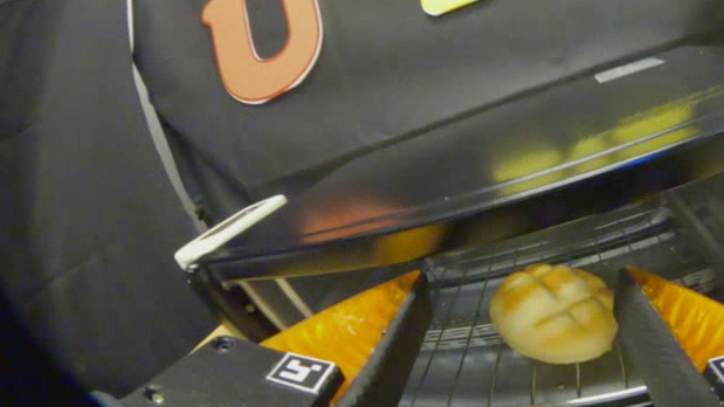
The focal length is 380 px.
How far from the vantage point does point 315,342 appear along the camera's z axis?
0.11 m

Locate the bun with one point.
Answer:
[554,312]

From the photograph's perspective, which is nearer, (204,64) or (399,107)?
(399,107)

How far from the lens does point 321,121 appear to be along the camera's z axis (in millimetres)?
636

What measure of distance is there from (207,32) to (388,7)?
44.8 cm

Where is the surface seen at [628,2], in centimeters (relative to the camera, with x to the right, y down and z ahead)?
(35.3, -31.7, 34.8)

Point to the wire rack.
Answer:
(522, 374)

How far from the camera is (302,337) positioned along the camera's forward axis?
11.6 centimetres

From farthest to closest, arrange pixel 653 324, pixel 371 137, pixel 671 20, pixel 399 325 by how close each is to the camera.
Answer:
pixel 371 137 > pixel 671 20 > pixel 399 325 > pixel 653 324

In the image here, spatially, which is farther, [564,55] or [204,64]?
[204,64]

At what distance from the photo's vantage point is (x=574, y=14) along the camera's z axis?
39.4 cm

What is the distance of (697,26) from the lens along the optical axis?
12.09 inches

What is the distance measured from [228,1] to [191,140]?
0.36m

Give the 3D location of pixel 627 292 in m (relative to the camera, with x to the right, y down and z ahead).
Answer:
(0.093, 0.044, 0.111)

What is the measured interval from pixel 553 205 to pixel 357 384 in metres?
0.08

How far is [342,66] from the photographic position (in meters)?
0.58

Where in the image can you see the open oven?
[580,170]

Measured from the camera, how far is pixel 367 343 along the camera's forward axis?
113mm

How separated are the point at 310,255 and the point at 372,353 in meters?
0.06

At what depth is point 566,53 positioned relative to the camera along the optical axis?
42.1 centimetres
